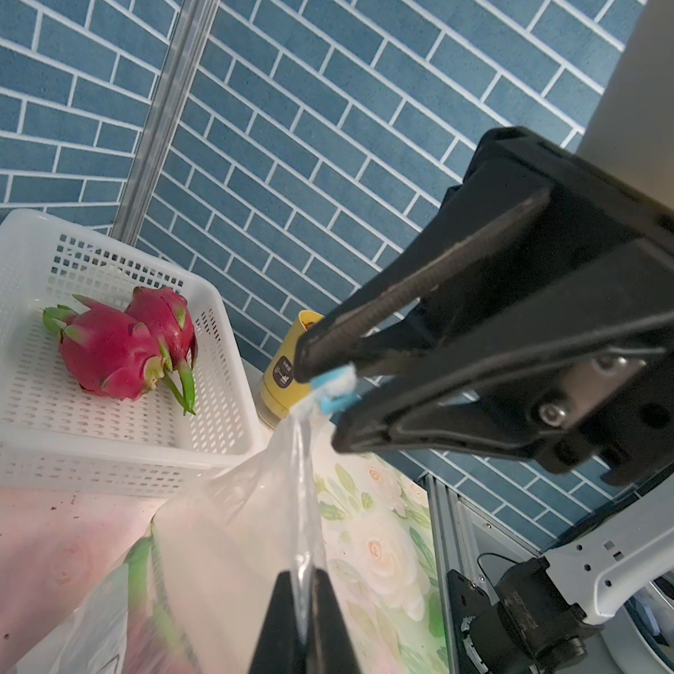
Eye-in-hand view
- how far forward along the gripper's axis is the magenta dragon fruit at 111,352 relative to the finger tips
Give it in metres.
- 0.284 m
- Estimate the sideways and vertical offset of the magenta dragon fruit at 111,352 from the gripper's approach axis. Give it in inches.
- Left by 7.5 in, down by 3.1 in
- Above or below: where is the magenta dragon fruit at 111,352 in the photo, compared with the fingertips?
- Above
